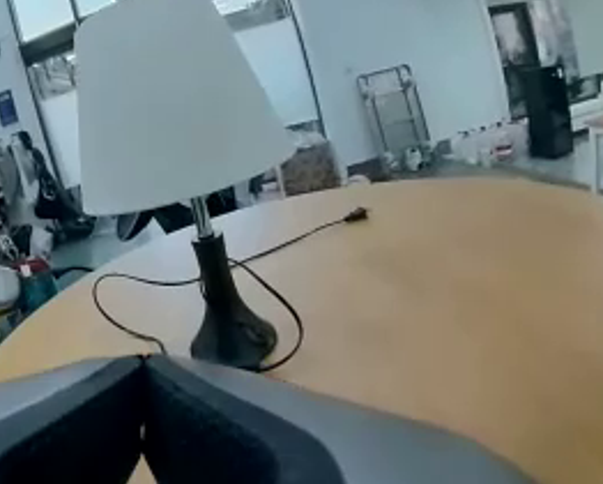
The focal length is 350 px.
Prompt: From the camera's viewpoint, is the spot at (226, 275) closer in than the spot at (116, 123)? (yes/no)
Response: no

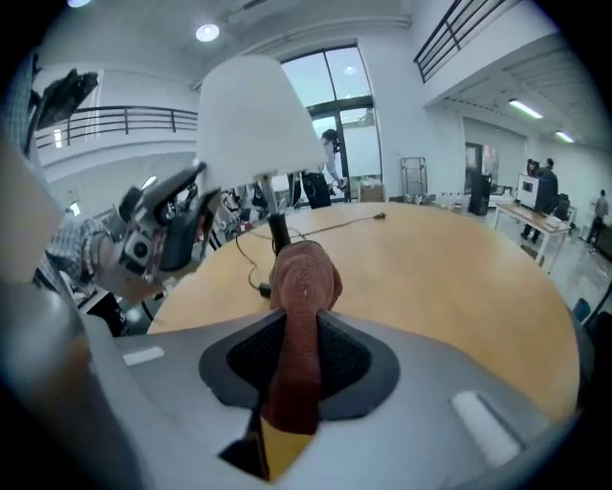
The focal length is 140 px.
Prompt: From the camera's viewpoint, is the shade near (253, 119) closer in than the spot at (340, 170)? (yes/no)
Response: yes

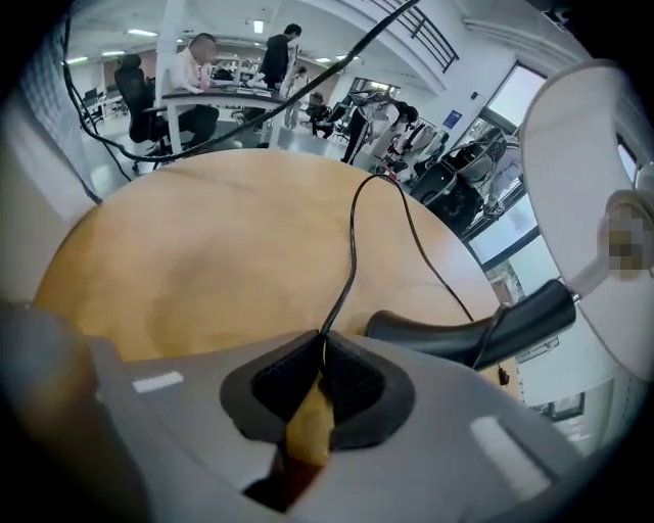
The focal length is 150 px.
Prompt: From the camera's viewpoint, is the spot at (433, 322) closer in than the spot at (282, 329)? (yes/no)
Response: no

